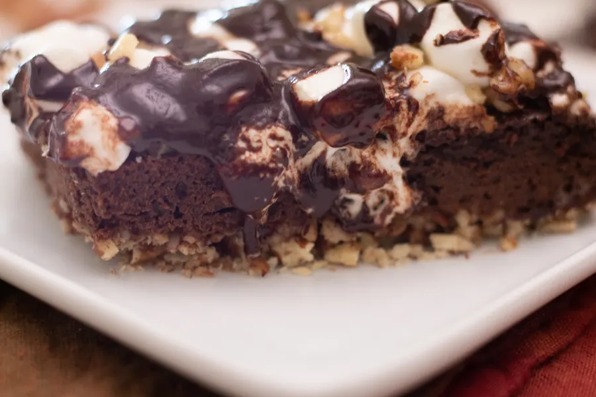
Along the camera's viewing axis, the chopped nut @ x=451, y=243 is 16.7 cm out.
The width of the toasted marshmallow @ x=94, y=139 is 1.0 cm.
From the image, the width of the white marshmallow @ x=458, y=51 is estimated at 1.2 cm.
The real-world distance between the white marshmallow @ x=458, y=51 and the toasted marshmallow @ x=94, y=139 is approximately 5.9 cm.
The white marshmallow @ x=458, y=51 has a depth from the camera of 15.8 cm.
